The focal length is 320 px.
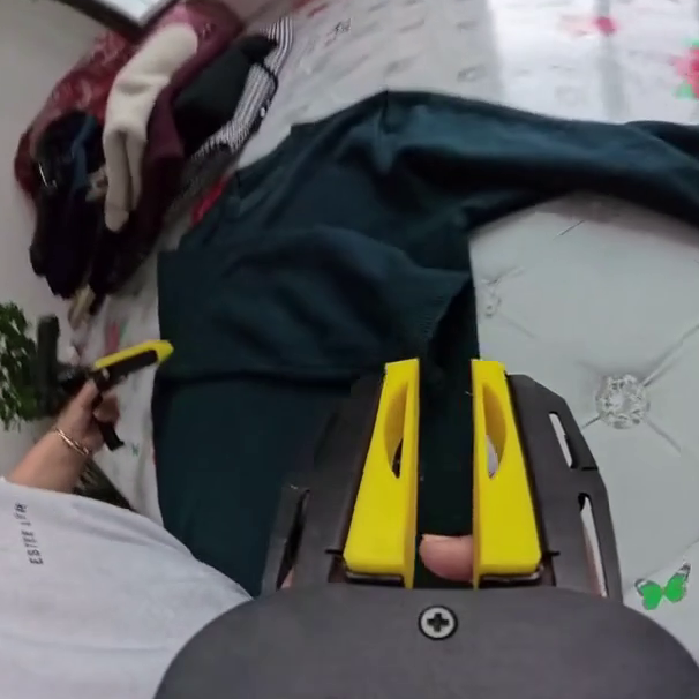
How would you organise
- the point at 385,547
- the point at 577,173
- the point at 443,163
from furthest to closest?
the point at 443,163, the point at 577,173, the point at 385,547

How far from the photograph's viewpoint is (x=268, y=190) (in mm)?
379

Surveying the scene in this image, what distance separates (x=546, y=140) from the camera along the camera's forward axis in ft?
0.566

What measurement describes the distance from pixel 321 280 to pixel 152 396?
34.1 centimetres

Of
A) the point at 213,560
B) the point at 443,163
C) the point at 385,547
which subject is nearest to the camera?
the point at 385,547

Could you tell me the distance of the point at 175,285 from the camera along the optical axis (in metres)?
0.446

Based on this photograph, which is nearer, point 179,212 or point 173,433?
point 173,433

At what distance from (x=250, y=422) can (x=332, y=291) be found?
0.144 m

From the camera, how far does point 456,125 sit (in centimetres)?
23.0

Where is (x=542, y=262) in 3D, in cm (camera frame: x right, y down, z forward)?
(11.8, -5.8, 17.5)

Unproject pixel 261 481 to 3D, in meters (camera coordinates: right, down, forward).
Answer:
(-0.085, 0.118, 0.284)

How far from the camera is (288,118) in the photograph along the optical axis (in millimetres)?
428

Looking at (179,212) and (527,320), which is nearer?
(527,320)

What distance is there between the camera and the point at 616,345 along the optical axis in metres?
0.140

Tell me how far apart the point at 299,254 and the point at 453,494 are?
0.773 feet

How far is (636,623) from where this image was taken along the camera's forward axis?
0.087 ft

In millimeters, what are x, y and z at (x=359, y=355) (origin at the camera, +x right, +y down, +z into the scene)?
(7, 4, 230)

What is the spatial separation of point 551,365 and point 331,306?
0.163 meters

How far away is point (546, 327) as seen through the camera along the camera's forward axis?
0.167 meters

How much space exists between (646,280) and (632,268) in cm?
1.2

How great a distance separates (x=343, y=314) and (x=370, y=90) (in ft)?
0.992

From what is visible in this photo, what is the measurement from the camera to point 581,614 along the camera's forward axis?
0.032m

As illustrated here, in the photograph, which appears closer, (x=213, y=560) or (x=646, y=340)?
(x=646, y=340)
